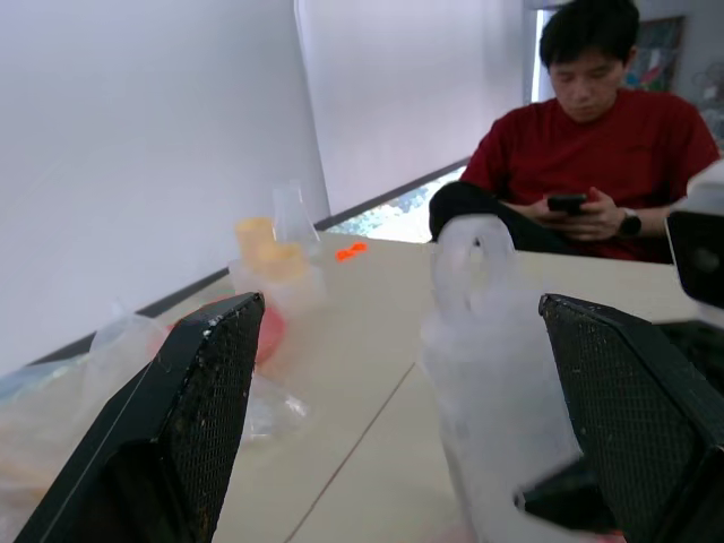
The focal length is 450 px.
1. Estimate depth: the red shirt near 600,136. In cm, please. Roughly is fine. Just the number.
104
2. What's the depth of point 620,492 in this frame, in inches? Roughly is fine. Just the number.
3
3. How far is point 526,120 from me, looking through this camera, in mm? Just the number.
1139
